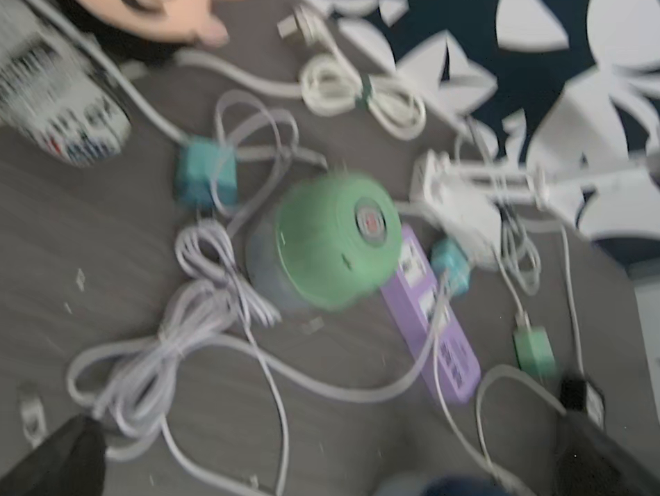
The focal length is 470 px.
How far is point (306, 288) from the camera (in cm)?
32.2
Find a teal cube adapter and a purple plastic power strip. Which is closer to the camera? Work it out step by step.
Teal cube adapter: pixel (205, 153), depth ~ 36.3 cm
Purple plastic power strip: pixel (409, 292), depth ~ 44.3 cm
Comparison: 36.3 < 44.3
Closer: teal cube adapter
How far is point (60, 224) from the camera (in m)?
0.307
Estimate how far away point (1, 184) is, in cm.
29.3
